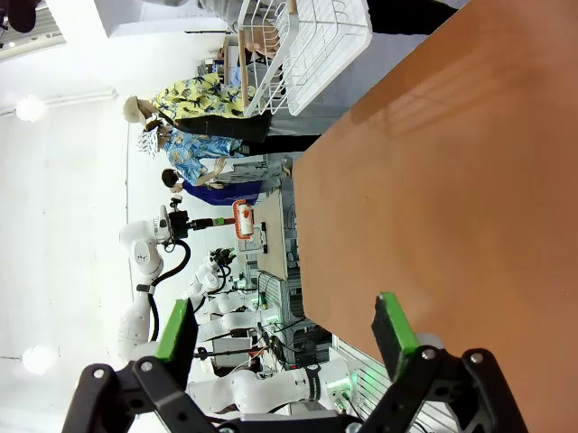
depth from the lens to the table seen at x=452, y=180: 0.45 m
